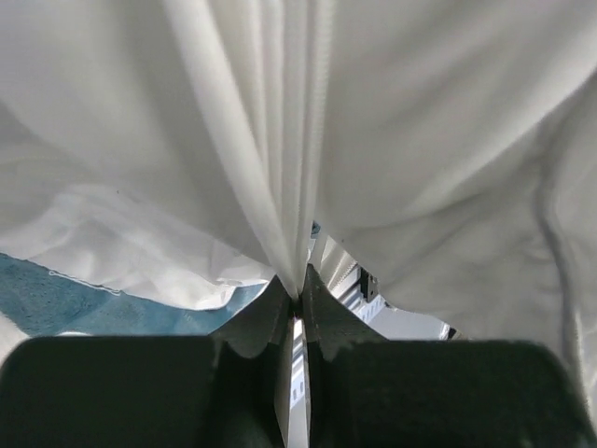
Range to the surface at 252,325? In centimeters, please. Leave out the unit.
8.8
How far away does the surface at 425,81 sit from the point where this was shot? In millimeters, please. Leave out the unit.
139
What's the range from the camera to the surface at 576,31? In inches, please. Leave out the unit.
5.1
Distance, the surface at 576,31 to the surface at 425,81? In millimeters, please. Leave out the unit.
55
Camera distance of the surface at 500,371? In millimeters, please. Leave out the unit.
32
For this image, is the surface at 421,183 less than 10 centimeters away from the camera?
nope
